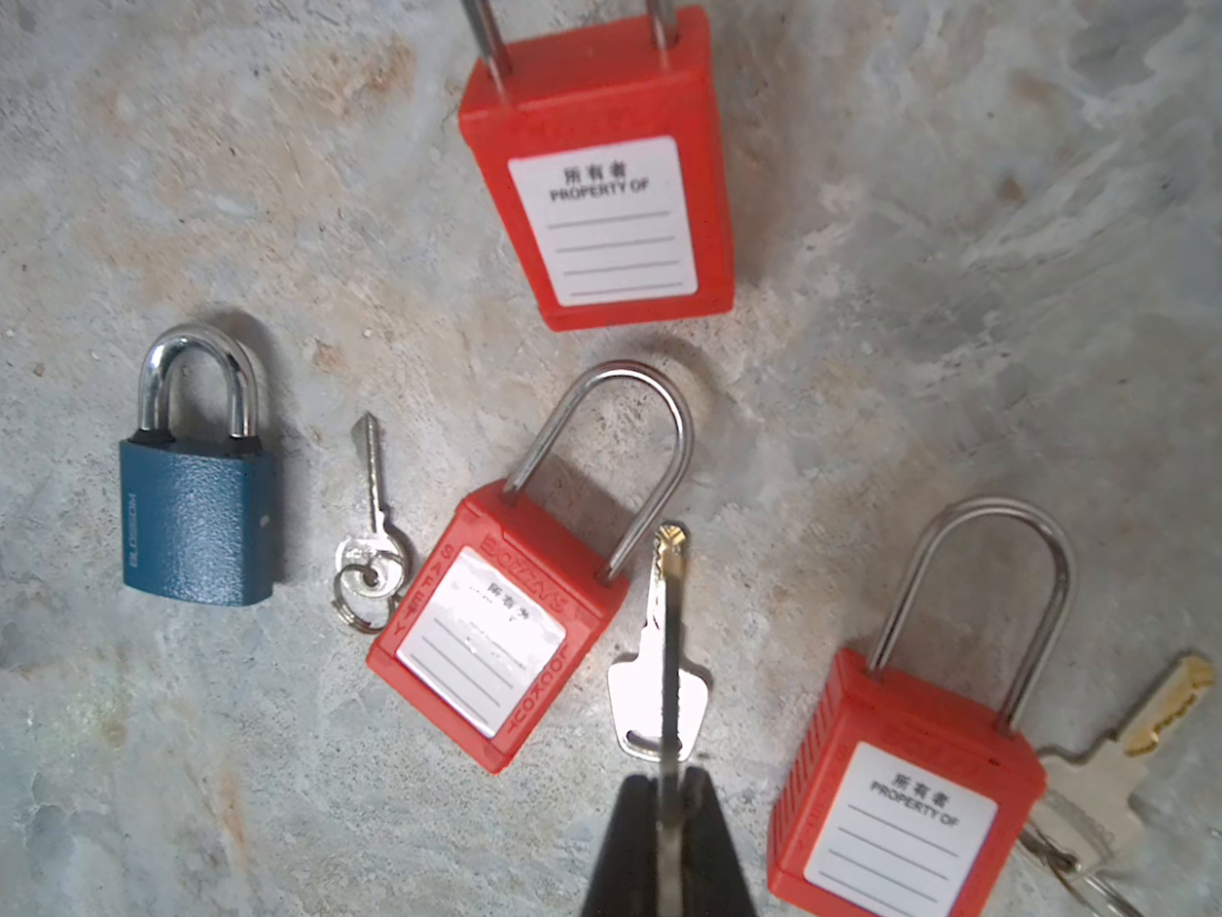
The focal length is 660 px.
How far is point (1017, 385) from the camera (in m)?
0.131
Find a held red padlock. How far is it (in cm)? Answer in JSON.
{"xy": [608, 181], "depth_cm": 11.0}
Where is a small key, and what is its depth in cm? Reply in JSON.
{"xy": [375, 517], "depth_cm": 16.1}
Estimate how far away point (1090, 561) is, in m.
0.133
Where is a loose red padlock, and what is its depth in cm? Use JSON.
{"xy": [491, 648], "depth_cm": 13.9}
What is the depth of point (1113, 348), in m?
0.127
